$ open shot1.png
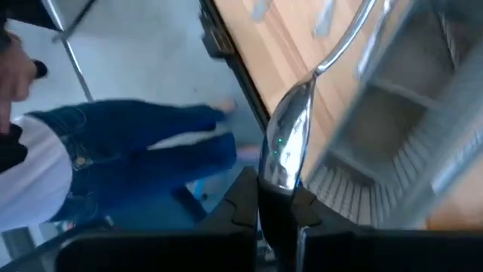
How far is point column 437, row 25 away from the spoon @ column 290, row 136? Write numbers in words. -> Three hundred sixty-three millimetres
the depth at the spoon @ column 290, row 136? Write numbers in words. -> Seventy-seven millimetres
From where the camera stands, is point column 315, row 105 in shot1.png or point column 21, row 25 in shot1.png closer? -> Point column 315, row 105 in shot1.png
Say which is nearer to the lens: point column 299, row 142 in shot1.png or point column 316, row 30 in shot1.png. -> Point column 299, row 142 in shot1.png
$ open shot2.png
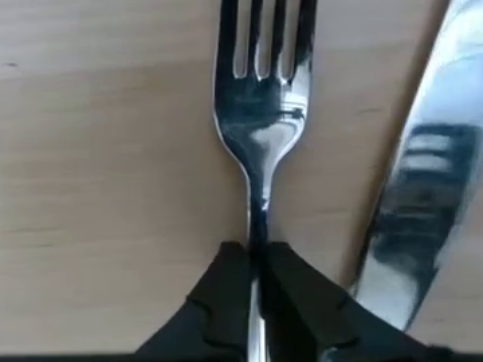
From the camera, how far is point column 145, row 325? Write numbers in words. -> One hundred thirteen millimetres
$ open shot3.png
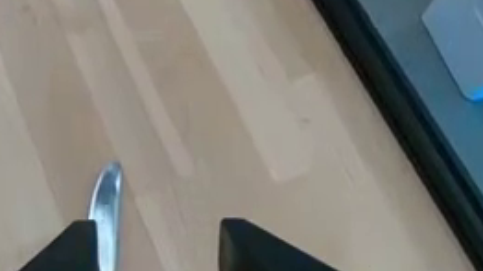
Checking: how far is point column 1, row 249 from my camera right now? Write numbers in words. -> Three hundred forty millimetres
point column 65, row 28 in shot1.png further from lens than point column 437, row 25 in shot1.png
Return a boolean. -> True
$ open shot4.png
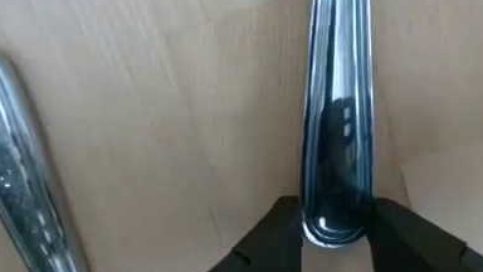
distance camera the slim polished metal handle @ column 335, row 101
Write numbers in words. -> Eighty-six millimetres
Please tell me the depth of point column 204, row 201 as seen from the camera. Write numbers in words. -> Ninety-seven millimetres
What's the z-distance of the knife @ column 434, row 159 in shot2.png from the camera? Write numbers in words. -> One hundred one millimetres
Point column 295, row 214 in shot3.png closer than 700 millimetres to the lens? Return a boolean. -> True
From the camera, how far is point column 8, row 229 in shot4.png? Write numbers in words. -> One hundred three millimetres
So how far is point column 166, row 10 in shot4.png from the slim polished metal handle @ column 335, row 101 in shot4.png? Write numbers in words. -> Forty millimetres
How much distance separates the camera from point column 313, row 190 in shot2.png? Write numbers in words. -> One hundred four millimetres
